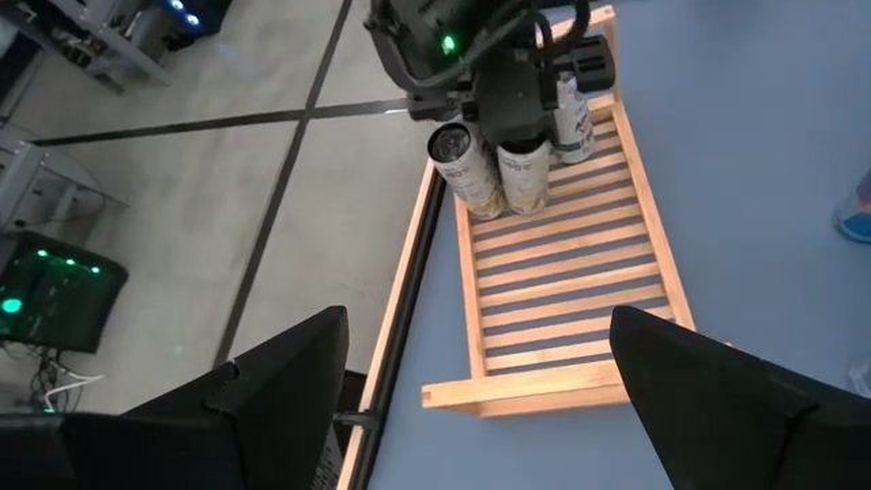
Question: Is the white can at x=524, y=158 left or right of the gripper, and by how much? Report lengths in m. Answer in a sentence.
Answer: The left/right gap between the gripper fingers and the white can at x=524, y=158 measures 0.077 m right.

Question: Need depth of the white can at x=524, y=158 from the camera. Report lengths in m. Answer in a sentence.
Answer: The camera is separated from the white can at x=524, y=158 by 0.461 m.

